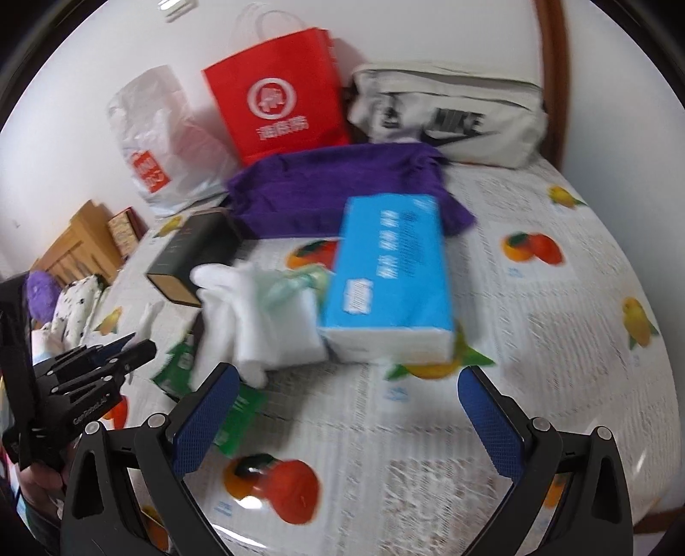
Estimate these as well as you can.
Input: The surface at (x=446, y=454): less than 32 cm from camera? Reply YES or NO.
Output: YES
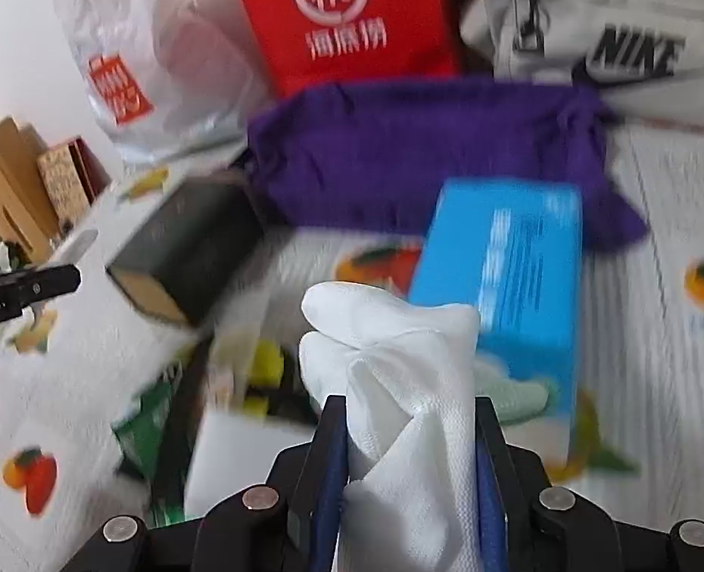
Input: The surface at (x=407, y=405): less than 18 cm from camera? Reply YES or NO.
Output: YES
